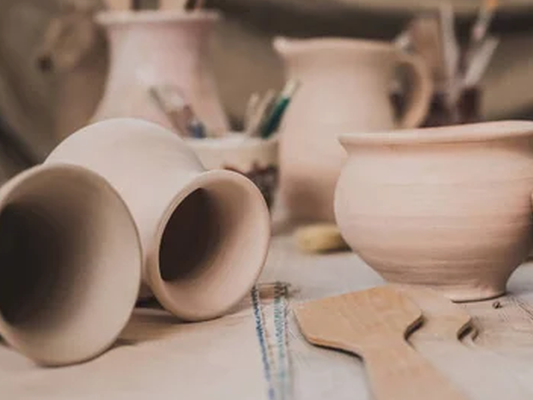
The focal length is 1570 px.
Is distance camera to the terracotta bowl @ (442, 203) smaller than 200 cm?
Yes.
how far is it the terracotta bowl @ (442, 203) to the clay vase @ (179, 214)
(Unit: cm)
My estimate is 18 cm.
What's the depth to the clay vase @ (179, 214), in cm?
Close to 107 cm.
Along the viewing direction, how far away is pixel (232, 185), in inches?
The depth is 40 in.
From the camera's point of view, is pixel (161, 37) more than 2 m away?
No.
